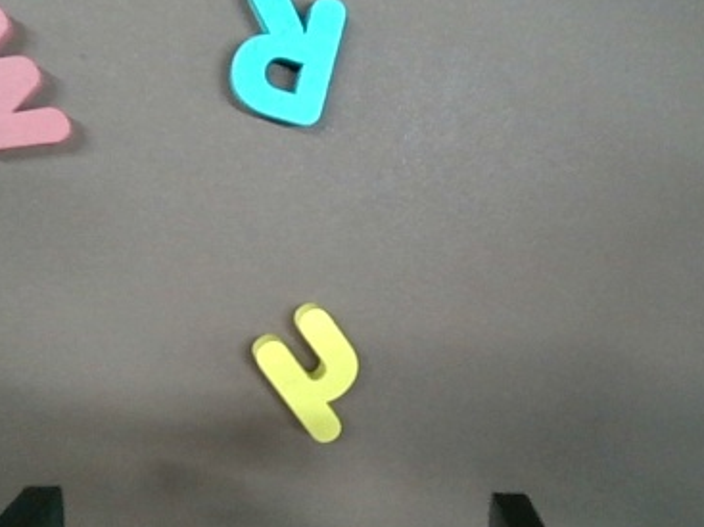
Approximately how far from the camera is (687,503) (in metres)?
0.248

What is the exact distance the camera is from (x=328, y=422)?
0.205 meters

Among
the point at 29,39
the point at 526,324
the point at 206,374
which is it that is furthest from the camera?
the point at 526,324

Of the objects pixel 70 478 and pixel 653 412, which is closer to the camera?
pixel 70 478

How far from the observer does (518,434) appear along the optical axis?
0.229m

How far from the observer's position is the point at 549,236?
8.78 inches

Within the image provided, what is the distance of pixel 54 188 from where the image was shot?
0.185 meters

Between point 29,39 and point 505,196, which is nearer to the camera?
point 29,39

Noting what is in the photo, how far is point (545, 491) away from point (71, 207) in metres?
0.163

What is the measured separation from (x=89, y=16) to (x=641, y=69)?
0.158 meters

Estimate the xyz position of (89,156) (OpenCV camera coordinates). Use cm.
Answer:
(-6.7, -2.7, 18.7)

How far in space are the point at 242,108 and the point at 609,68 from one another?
10.9 cm

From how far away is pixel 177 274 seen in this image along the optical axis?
0.196 meters

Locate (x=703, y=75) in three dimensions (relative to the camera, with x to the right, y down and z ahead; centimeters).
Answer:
(10.7, -5.8, 22.9)

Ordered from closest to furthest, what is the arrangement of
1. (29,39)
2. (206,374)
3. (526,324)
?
(29,39)
(206,374)
(526,324)

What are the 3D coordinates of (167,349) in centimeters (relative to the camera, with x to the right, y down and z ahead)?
(-4.9, 2.3, 19.8)

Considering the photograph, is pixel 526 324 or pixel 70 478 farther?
pixel 526 324

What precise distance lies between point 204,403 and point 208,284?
0.033 metres

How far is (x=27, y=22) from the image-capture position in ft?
0.587

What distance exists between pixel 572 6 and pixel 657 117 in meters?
0.043

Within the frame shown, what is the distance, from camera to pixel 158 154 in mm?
191

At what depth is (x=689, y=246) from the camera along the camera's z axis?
23.6cm

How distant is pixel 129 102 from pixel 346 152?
0.193 ft
